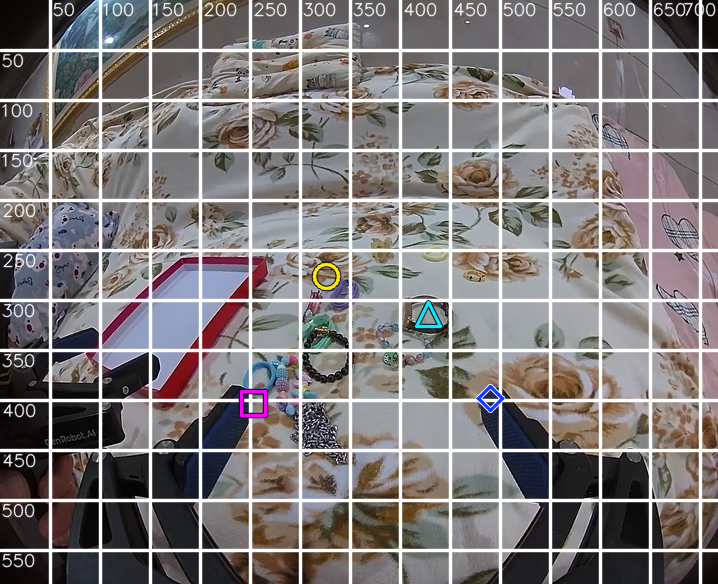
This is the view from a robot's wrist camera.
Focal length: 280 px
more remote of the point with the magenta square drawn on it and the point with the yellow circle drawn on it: the point with the yellow circle drawn on it
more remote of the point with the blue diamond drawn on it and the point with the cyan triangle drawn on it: the point with the cyan triangle drawn on it
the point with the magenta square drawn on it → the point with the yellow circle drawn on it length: 22.6 centimeters
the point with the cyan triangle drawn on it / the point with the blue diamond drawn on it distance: 22.7 centimeters
